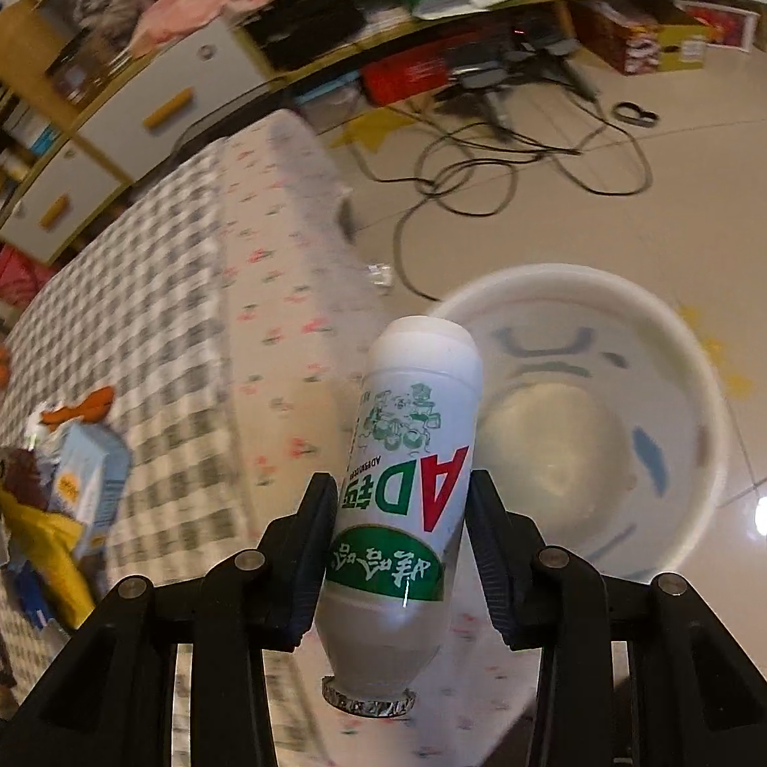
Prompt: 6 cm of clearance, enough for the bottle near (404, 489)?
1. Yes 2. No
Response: 1

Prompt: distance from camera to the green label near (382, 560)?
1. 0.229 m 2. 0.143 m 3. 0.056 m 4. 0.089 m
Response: 4

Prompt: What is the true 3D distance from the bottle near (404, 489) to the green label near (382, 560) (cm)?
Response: 1.9 cm.

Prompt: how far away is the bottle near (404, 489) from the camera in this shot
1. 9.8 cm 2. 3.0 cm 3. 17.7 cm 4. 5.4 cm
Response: 1

